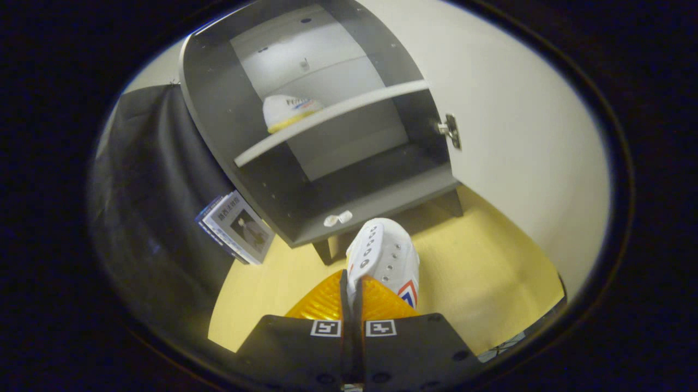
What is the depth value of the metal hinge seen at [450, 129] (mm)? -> About 220 millimeters
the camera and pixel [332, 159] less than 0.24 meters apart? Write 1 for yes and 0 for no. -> 0
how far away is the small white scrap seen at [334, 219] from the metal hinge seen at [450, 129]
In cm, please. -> About 27.0 centimeters
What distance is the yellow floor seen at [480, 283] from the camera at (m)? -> About 0.225 meters
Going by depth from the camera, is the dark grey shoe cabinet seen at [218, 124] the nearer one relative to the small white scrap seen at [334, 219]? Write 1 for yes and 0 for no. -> 1
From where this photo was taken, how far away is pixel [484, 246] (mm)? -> About 279 millimeters
